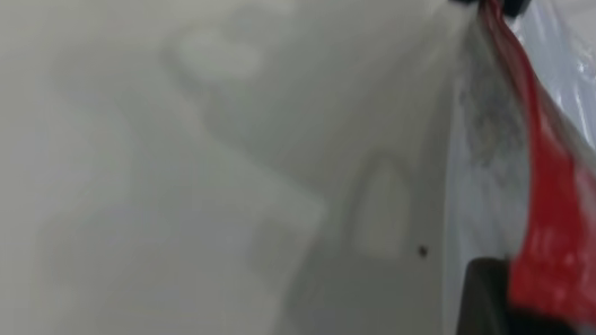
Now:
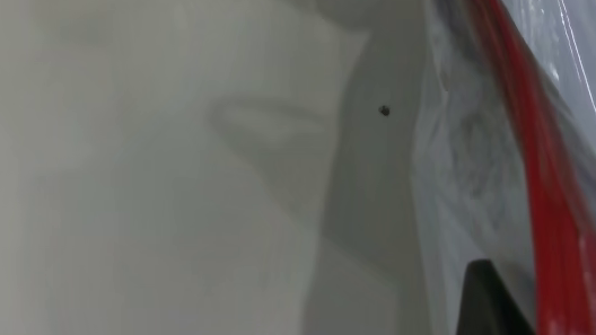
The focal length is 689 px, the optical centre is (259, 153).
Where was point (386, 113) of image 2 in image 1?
[425, 250]
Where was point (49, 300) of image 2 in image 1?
out of view
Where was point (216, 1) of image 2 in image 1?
[281, 111]
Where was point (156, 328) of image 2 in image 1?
out of view
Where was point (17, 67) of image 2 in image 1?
[86, 133]
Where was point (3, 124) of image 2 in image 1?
[62, 185]
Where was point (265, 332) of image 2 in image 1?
out of view
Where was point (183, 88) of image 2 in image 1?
[236, 185]
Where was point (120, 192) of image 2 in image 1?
[158, 273]
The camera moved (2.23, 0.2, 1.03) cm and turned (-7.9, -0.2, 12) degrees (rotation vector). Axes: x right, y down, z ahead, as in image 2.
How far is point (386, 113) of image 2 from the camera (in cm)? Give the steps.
In image 1: (425, 250)
Lens distortion: small
Without the rotation = (425, 250) rotated by (7.9, 0.2, -12) degrees = (433, 119)
Shift in x = 433 − 386 = 47 px
Pixels from centre = 433 − 259 = 174 px
Depth = (focal length × move right − pixels from centre × move ahead) / shift = (689 × 2.23 − 174 × 1.03) / 47 = (1536.47 − 179.22) / 47 = 1357.25 / 47 = 28.9 cm
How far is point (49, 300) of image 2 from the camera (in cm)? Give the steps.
In image 1: out of view, so can't triangulate
Estimated depth ≈ 25.8 cm
